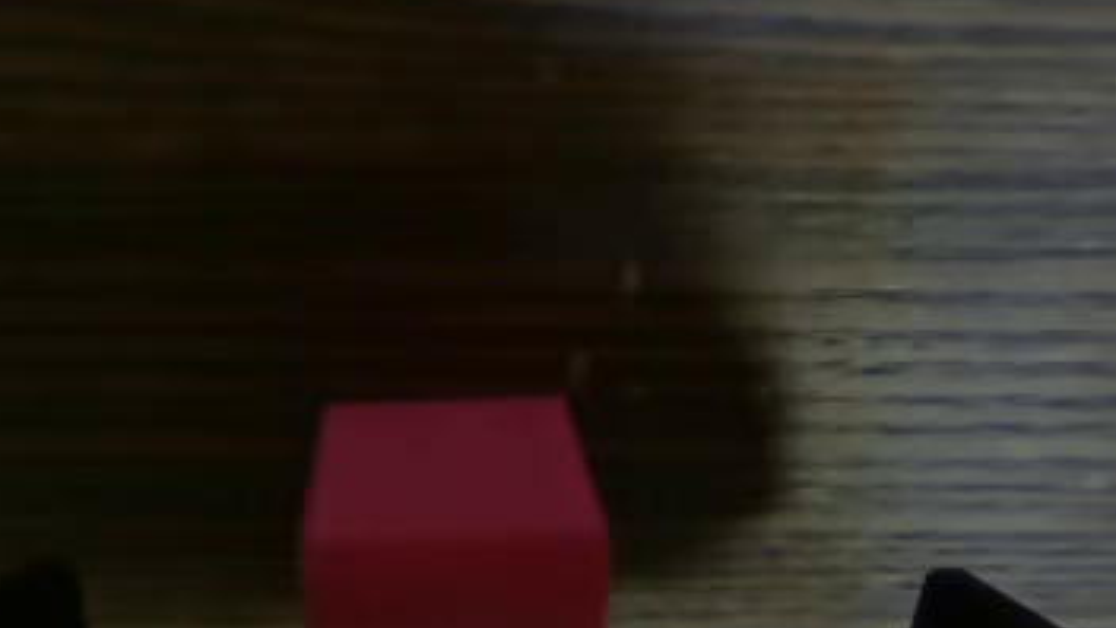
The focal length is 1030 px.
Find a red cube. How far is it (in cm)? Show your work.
Position in the image: (454, 531)
Opposite edges: (309, 597), (607, 588)
Apparent size = √((607 − 309)² + (597 − 588)²) = 298 px
Physical size ≈ 2.4 cm
Distance from the camera = focal length × physical size / apparent size = 1030 × 2.4 / 298 = 8.3 cm
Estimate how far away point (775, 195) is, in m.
0.107
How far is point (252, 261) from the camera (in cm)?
10.6
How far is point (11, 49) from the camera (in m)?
0.099
